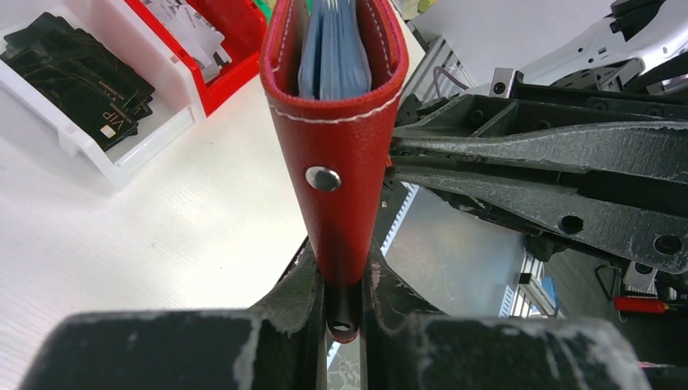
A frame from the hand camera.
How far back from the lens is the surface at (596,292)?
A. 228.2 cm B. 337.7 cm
B. 337.7 cm
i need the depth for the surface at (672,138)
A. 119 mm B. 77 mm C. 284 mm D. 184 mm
A. 119 mm
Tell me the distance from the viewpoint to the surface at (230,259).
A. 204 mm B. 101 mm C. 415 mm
C. 415 mm
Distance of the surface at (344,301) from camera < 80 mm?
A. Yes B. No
B. No
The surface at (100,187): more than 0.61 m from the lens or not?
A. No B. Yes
A. No
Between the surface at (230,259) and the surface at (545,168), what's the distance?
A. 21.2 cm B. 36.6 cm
B. 36.6 cm
